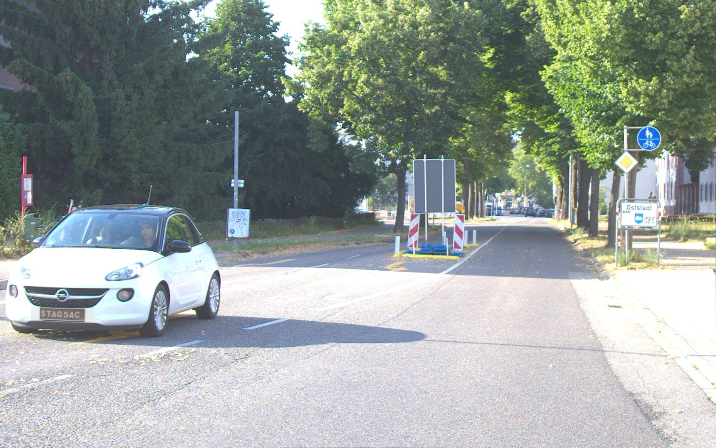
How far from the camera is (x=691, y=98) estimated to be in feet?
106

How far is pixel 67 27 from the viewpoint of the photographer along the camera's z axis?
143 feet

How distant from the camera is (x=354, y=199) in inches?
2886

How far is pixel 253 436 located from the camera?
842cm

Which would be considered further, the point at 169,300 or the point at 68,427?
the point at 169,300

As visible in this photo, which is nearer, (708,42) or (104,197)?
(708,42)

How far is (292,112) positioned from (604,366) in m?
53.7

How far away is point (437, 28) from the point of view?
5383 cm

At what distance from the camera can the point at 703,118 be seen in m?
31.8

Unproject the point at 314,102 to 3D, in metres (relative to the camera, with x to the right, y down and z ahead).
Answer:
(-1.85, -5.27, 57.84)

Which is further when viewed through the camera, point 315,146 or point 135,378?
point 315,146

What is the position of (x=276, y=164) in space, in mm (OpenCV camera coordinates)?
(-4080, -2813, 66238)

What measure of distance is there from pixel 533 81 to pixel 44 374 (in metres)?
56.3

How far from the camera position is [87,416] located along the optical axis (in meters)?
9.03

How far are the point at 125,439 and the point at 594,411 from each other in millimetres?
3820

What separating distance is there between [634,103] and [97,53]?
21167mm

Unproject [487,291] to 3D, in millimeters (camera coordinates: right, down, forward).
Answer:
(2428, 1318, 23420)

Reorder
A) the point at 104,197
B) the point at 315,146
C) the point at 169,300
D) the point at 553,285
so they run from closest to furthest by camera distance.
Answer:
the point at 169,300
the point at 553,285
the point at 104,197
the point at 315,146

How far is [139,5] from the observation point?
148ft

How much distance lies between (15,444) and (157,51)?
124ft

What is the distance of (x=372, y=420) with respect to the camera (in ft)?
30.5

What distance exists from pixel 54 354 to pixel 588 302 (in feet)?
39.1

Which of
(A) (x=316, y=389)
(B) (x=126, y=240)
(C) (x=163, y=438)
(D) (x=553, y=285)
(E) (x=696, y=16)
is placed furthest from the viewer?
(E) (x=696, y=16)
